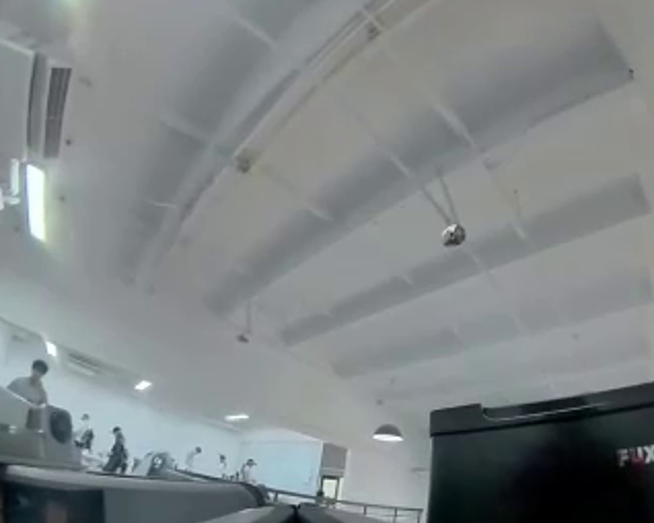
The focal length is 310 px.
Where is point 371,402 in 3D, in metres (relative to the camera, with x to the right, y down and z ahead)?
(1.040, 3.098, 6.412)

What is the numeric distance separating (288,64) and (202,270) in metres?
3.044

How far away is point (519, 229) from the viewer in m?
3.221

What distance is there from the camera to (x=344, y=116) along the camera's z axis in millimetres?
2601

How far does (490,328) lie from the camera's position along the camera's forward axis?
451.1cm

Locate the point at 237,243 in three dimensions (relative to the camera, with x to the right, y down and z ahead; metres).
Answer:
(-1.108, -0.242, 3.857)

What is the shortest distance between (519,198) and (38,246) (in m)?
6.382

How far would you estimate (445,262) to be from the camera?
381.6cm

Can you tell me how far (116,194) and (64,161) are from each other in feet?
2.286

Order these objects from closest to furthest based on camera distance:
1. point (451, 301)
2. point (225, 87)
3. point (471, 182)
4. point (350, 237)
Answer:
point (225, 87)
point (471, 182)
point (350, 237)
point (451, 301)

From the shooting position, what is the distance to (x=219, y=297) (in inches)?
190.15

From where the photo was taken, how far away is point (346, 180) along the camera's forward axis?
3099 millimetres

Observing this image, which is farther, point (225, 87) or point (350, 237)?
point (350, 237)

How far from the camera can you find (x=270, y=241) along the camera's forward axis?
381.1 cm

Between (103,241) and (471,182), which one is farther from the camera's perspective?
(103,241)

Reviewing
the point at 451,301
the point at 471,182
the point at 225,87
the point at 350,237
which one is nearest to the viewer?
the point at 225,87

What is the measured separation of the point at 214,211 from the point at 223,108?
1254 millimetres

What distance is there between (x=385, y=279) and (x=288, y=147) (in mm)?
2163

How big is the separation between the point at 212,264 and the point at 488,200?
3.430 metres

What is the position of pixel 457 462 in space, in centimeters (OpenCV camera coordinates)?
(13.7, 19.2, 25.6)

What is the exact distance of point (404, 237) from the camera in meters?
3.623

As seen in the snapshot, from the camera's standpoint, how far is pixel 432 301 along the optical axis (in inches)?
168.70

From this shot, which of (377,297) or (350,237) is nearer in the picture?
(350,237)
